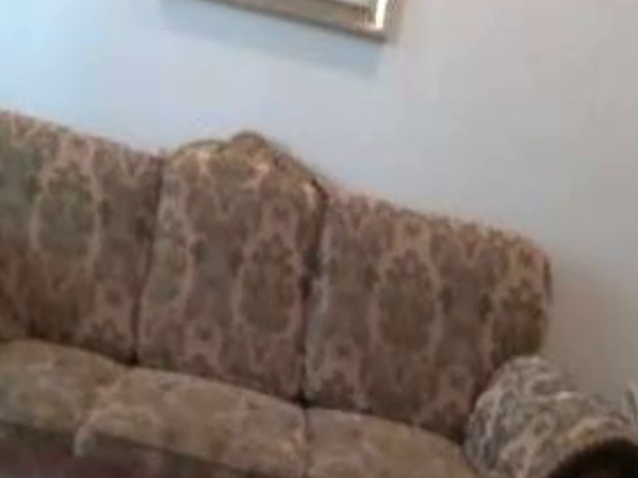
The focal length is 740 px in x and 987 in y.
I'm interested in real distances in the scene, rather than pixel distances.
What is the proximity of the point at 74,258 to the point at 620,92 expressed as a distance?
194.6 centimetres

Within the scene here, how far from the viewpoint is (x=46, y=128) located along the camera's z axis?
2.44m

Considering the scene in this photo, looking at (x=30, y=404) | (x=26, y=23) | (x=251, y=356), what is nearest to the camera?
(x=30, y=404)

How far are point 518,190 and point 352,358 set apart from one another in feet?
2.72

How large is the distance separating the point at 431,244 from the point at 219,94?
2.850ft

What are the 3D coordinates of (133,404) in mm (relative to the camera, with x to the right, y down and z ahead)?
(-495, 327, 1920)

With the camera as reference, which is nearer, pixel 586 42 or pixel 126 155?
pixel 126 155

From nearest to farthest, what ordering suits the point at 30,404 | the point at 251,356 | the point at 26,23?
the point at 30,404 < the point at 251,356 < the point at 26,23

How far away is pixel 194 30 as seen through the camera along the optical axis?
2.70 metres

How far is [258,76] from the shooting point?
2.72 metres

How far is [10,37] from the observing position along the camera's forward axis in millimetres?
2680

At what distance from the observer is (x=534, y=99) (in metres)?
2.75

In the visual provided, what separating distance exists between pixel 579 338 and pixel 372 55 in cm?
108.7

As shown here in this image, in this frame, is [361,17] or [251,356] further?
[361,17]

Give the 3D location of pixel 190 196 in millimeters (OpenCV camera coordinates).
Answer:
(-426, -102, 2445)

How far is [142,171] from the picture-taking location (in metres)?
2.45

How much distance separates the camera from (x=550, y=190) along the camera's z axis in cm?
276.0

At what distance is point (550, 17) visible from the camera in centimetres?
274.1

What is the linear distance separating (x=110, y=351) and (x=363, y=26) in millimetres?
1218

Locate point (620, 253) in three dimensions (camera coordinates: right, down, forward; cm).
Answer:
(109.4, 4.6, 277.4)

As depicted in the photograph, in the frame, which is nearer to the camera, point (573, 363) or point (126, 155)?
point (126, 155)

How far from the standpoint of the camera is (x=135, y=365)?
2.36 metres

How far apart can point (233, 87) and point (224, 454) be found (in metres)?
1.23
